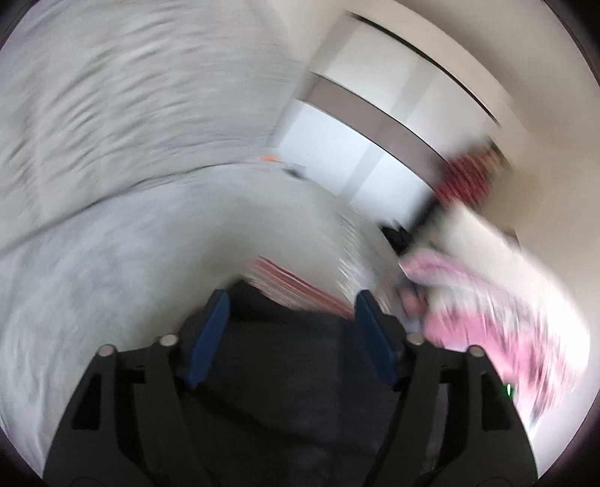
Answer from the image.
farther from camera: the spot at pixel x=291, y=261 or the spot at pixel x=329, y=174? The spot at pixel x=329, y=174.
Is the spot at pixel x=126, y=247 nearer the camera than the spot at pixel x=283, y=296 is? Yes.
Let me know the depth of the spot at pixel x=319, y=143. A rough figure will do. About 187 centimetres.
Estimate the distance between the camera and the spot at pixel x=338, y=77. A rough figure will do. About 158 centimetres.
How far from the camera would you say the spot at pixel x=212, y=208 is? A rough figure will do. About 61 centimetres.
